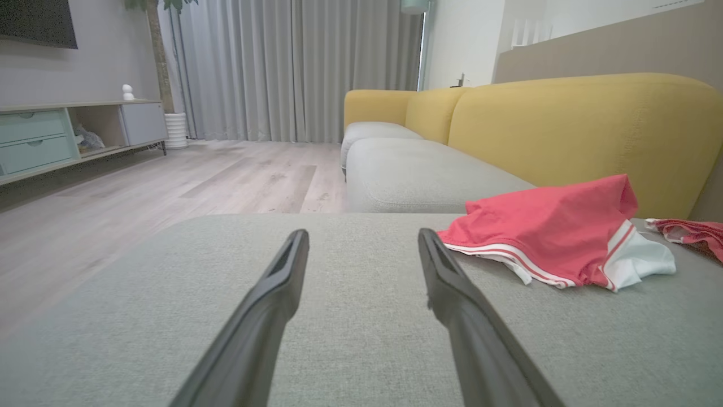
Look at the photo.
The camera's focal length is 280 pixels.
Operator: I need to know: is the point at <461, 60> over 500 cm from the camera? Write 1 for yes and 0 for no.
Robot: 0
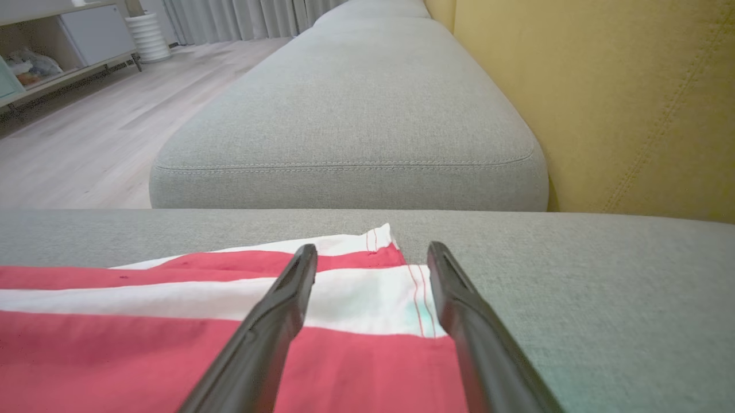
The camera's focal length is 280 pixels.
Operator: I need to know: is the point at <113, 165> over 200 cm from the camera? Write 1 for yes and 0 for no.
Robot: 0
